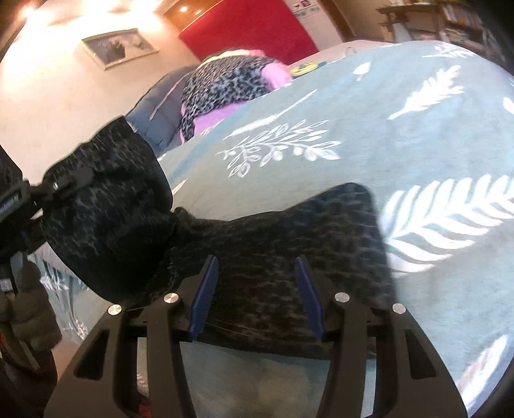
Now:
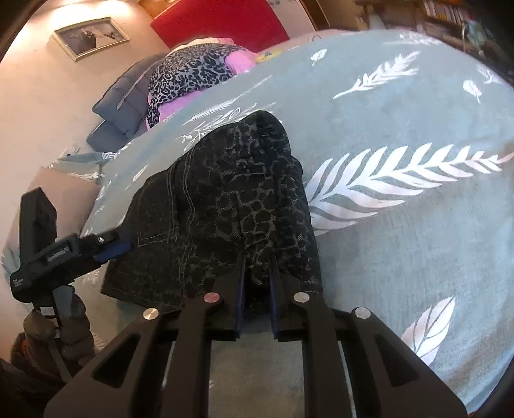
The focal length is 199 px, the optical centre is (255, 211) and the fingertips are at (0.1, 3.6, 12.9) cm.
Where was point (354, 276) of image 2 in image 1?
[431, 322]
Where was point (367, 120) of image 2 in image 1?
[428, 146]
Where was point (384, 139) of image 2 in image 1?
[448, 170]
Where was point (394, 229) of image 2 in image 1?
[466, 273]
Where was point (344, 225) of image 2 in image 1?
[421, 267]
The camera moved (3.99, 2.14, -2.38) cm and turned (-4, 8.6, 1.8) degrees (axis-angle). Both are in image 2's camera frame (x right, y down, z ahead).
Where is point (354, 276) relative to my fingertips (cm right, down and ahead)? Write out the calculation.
Match in image 1: (431, 322)
Lens distortion: too large to triangulate
Depth: about 12.8 cm
Right of the camera: about 7.2 cm
Down from the camera: about 4.8 cm
Offset = (right, down, depth) - fingertips = (7.2, 4.8, 12.8) - (0.1, 3.6, 12.9) = (7.1, 1.2, -0.1) cm
Is that point where the fingertips would close? no
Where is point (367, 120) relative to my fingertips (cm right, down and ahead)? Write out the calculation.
Match in image 1: (428, 146)
Lens distortion: too large to triangulate
Depth: about 21.9 cm
Right of the camera: about 15.2 cm
Down from the camera: about -12.4 cm
Offset = (right, down, depth) - fingertips = (15.2, -12.4, 21.9) - (0.1, 3.6, 12.9) = (15.1, -16.0, 9.0) cm
Is that point where the fingertips would close? no
